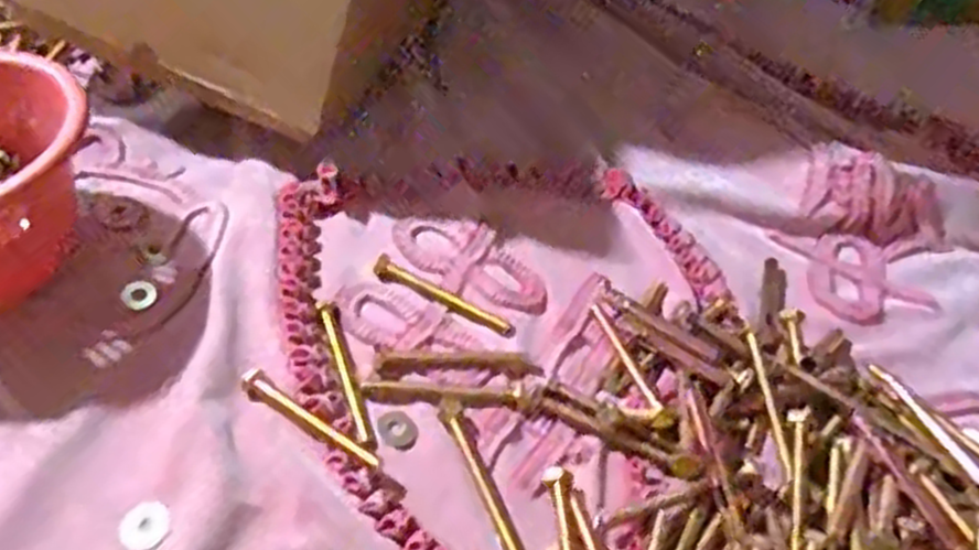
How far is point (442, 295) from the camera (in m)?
0.611
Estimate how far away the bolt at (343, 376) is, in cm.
57.5
